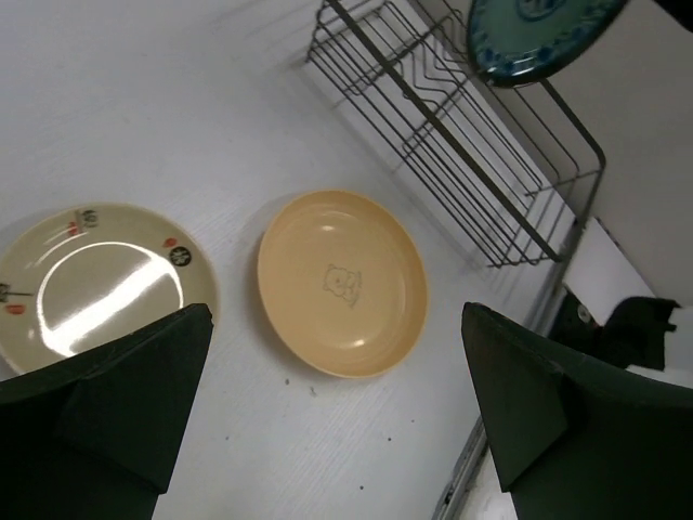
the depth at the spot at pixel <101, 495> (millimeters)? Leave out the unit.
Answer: 87
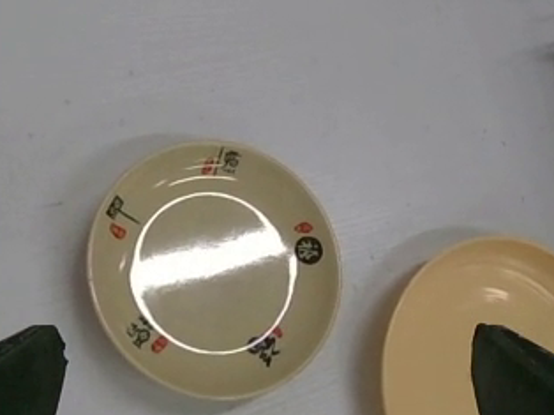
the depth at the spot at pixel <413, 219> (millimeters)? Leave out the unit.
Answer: 477
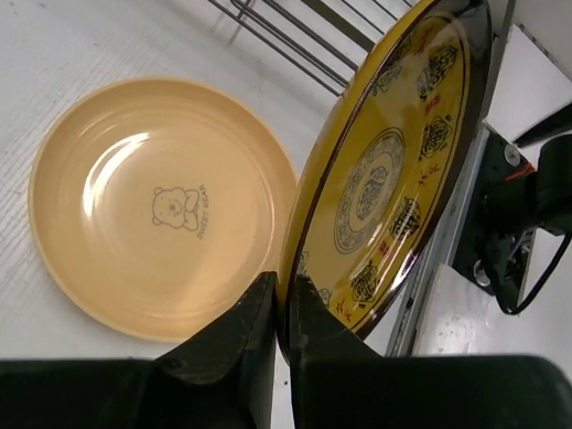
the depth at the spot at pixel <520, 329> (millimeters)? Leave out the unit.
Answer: 491
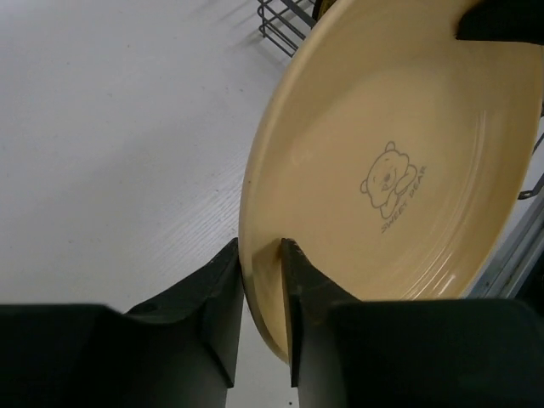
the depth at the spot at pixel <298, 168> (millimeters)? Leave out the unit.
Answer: 141
